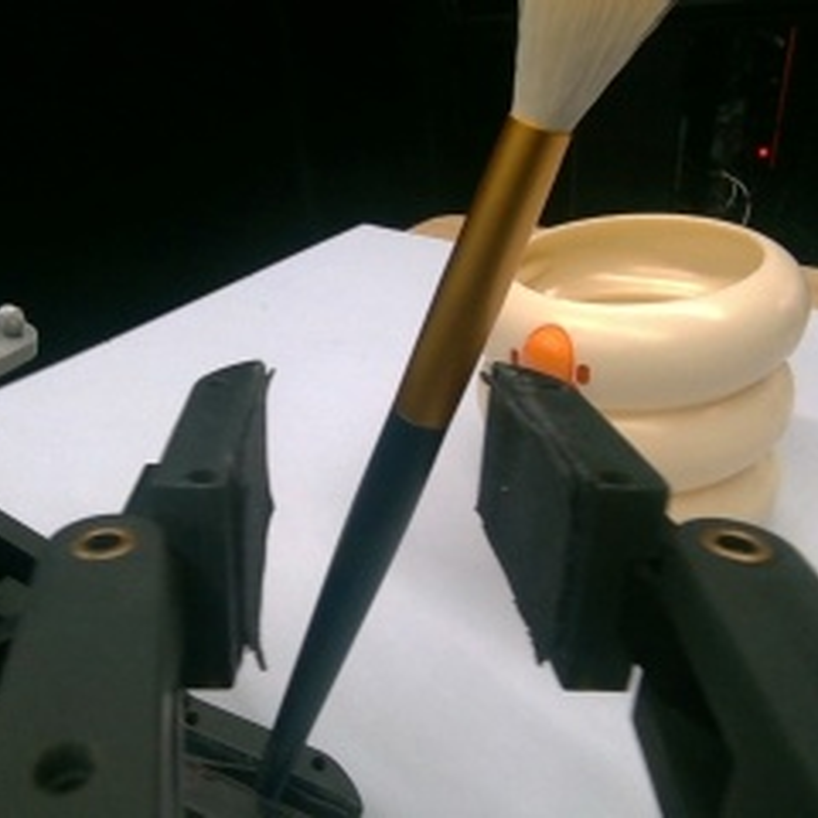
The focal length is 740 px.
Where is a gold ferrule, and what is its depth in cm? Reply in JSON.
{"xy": [519, 178], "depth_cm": 7.4}
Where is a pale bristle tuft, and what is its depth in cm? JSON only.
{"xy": [577, 35], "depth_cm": 6.7}
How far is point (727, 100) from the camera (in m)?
1.655
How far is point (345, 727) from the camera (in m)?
0.223
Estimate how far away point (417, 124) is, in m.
1.406
